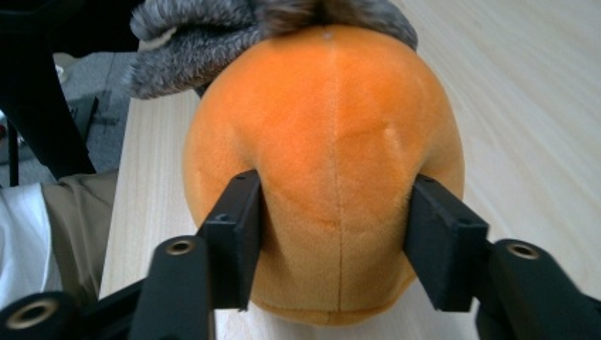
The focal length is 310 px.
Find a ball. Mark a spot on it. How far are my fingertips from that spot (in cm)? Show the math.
Where the fingertips would meet: at (324, 187), depth ≈ 11.2 cm
Ball: at (333, 128), depth ≈ 8.3 cm
Forward = object depth − fingertip depth = 8.3 − 11.2 = -2.9 cm
Right of the fingertips ≈ 0.0 cm
Down from the fingertips ≈ -1.8 cm
Straight-line distance = √(forward² + right² + down²) = √((-2.9)² + 0.0² + (-1.8)²) = 3.4 cm
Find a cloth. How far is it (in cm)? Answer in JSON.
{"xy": [192, 43], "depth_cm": 13.8}
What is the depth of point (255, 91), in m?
0.092
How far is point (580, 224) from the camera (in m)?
0.176
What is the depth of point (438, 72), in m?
0.268
